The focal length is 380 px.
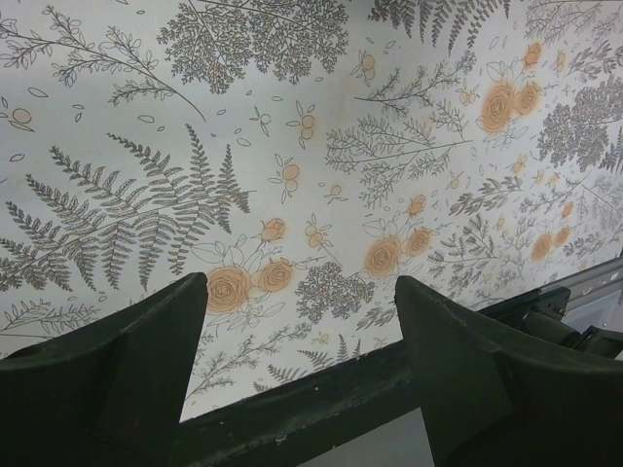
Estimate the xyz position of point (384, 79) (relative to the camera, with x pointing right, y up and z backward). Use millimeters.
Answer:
(59, 116, -278)

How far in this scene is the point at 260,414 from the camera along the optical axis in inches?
13.79

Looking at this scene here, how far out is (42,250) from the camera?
21.5 cm

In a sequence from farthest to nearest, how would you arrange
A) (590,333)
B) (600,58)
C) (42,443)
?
(590,333), (600,58), (42,443)

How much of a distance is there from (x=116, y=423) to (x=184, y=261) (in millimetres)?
185

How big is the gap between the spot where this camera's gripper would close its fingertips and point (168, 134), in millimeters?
134

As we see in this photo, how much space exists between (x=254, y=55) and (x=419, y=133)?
152 millimetres

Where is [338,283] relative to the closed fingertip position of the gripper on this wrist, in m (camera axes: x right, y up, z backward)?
(0.031, -0.023, -0.184)

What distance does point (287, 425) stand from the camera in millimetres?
372

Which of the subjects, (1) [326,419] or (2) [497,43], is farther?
(1) [326,419]

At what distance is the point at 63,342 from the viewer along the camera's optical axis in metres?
0.08

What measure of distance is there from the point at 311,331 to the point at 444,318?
0.25 metres

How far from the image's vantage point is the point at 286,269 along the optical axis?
30.2cm

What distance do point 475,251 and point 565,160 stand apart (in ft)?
0.50

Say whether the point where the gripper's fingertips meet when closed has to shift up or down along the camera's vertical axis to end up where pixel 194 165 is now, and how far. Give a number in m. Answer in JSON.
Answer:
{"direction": "up", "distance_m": 0.062}

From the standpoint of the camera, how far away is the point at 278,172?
0.27 metres

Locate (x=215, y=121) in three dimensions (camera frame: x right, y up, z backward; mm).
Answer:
(-54, 71, -234)

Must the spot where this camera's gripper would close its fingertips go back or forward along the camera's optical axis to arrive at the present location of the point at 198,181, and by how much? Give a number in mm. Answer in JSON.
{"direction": "forward", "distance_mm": 93}

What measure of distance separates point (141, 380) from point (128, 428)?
0.035ft

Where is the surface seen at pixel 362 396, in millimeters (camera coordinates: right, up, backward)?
(64, -173, -413)

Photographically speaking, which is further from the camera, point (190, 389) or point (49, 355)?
point (190, 389)

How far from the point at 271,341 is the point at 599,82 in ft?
1.43

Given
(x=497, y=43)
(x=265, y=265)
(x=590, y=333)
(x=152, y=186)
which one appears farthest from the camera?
(x=590, y=333)

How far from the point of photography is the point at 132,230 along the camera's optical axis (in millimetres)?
235

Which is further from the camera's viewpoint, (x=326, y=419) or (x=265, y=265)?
(x=326, y=419)

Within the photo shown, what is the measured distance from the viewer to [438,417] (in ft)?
0.34

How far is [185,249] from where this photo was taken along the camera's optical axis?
0.26m
